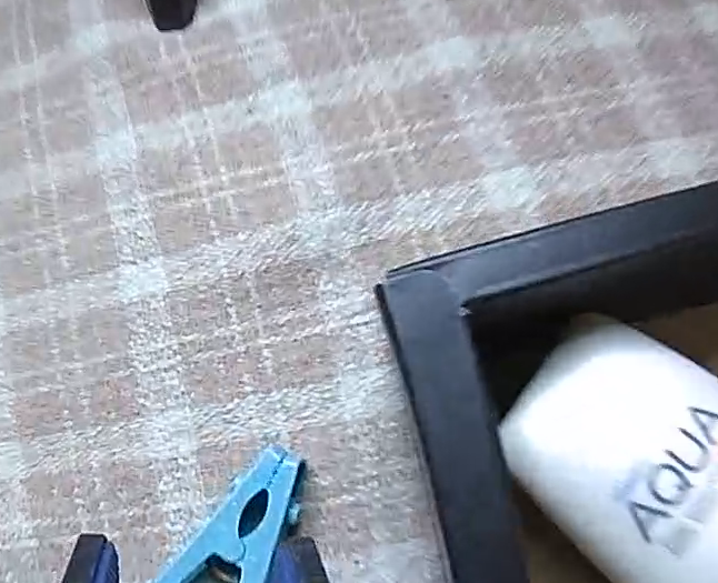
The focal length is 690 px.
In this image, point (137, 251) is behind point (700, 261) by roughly 5cm.
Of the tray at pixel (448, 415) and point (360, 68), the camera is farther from point (360, 68).
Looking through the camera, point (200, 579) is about 15cm away.
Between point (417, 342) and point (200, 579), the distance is 8cm.
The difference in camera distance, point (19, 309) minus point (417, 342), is 6cm.
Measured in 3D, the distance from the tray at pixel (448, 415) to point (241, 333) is 7cm.
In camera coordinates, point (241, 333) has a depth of 16cm.
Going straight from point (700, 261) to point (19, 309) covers 17cm.
